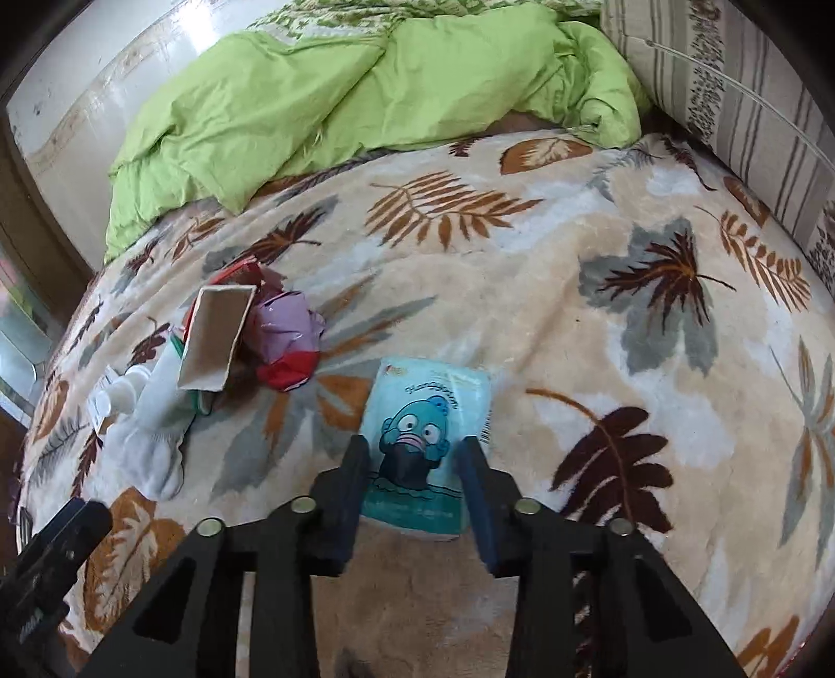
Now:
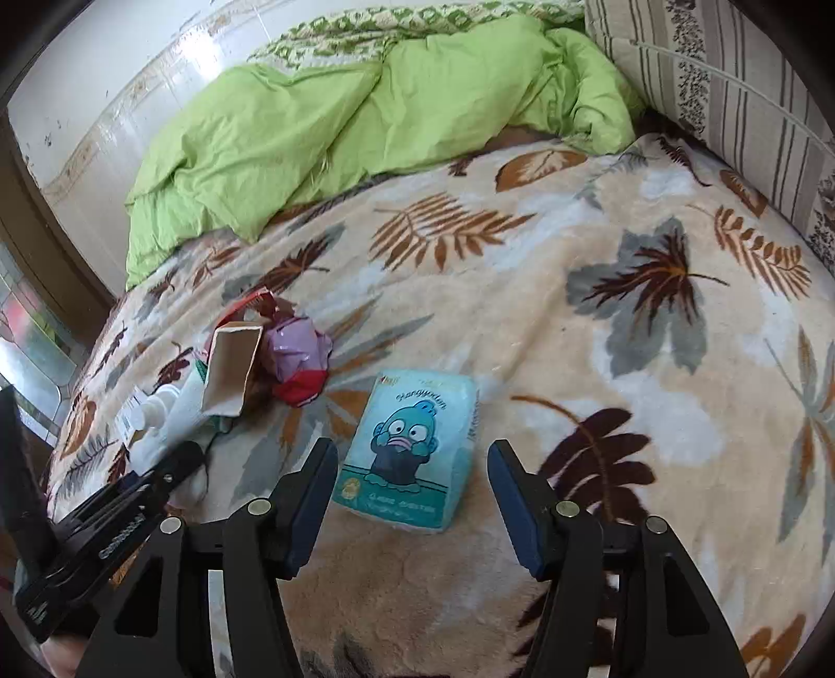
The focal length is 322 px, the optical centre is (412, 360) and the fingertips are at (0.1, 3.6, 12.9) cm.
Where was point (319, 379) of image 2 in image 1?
[310, 362]
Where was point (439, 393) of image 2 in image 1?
[452, 389]
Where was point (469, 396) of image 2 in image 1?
[484, 394]
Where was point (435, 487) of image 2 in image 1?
[449, 493]
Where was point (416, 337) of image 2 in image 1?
[419, 319]
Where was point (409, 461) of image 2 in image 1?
[420, 464]
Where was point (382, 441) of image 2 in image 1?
[391, 439]
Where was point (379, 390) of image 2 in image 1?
[385, 380]
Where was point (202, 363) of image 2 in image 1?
[178, 339]
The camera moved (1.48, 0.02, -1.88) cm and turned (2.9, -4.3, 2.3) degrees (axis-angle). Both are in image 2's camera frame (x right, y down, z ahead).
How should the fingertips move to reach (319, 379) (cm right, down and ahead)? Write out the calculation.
Same point in image 1: (310, 362)
Lens distortion: small
Corrected for the turn = (310, 362) rotated by (-2.9, 4.3, -2.3) degrees = (336, 382)
Shift in x = 336 - 319 = 17 px
Pixels from centre = 336 - 412 = -76 px
Depth = (focal length * move right - pixels from centre * move ahead) / shift = (322 * 1.48 - (-76) * (-1.88)) / 17 = (476.56 - 142.88) / 17 = 333.68 / 17 = 19.6 cm
Right of the camera = (x - centre x) * depth / focal length = (319 - 412) * 19.6 / 322 = -5.7 cm
Down from the camera = (y - centre y) * depth / focal length = (379 - 360) * 19.6 / 322 = 1.2 cm
From the fingertips = (right, down, depth) - fingertips = (-5.7, 1.2, 19.6) - (0.1, 3.6, 12.9) = (-5.8, -2.4, 6.7) cm
Between the fingers? no
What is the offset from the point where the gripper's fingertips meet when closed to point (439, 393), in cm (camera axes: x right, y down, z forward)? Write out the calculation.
Same point in image 1: (452, 389)
Lens distortion: small
Corrected for the turn = (452, 389) rotated by (-2.9, 4.3, -2.3) degrees = (479, 404)
Shift in x = 479 - 439 = 40 px
Pixels from centre = 479 - 412 = 67 px
Depth = (focal length * move right - pixels from centre * move ahead) / shift = (322 * 1.48 - 67 * (-1.88)) / 40 = (476.56 - (-125.96)) / 40 = 602.52 / 40 = 15.1 cm
Right of the camera = (x - centre x) * depth / focal length = (439 - 412) * 15.1 / 322 = 1.3 cm
Down from the camera = (y - centre y) * depth / focal length = (393 - 360) * 15.1 / 322 = 1.5 cm
From the fingertips = (right, down, depth) - fingertips = (1.3, 1.5, 15.1) - (0.1, 3.6, 12.9) = (1.2, -2.1, 2.2) cm
Between the fingers? no
